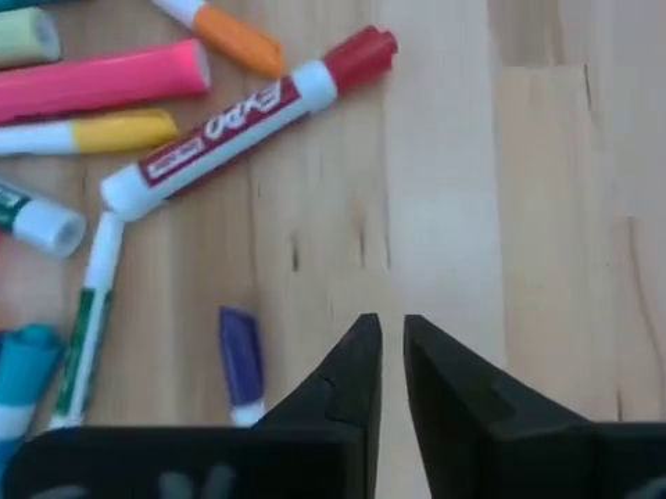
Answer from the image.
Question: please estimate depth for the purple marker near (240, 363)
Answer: Close to 6.6 inches.

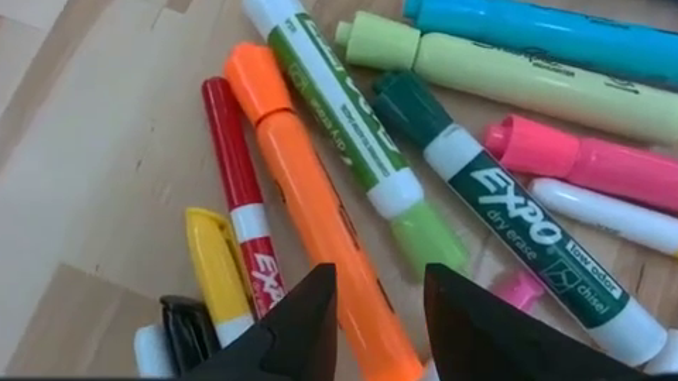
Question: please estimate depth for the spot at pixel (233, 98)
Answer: Close to 6.3 inches.

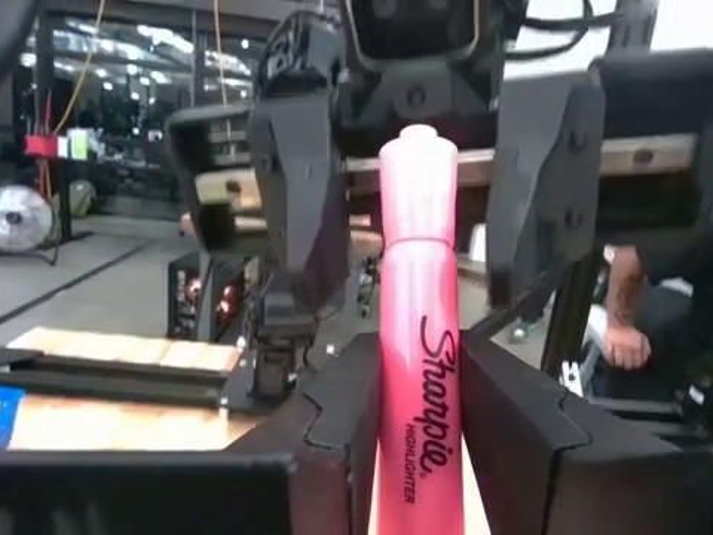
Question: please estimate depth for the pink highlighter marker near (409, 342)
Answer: Close to 3.6 inches.

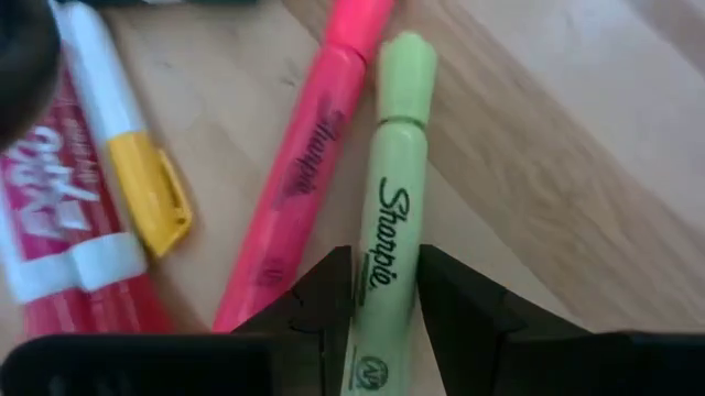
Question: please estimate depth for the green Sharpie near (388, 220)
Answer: Close to 3.8 inches.

